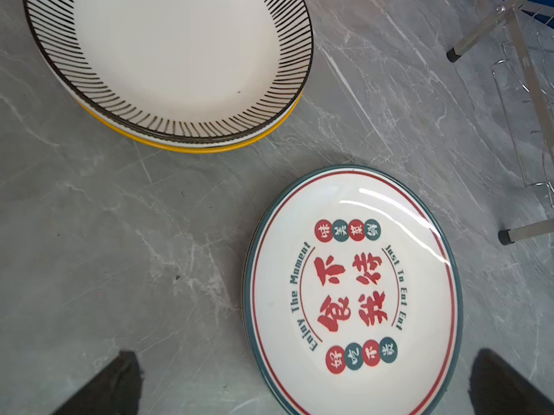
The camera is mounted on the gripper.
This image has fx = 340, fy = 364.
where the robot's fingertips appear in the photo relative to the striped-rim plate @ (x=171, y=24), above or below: Below
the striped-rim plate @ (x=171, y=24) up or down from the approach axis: Up
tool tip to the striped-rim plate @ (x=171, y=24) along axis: 242 millimeters
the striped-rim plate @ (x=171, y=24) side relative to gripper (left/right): Left
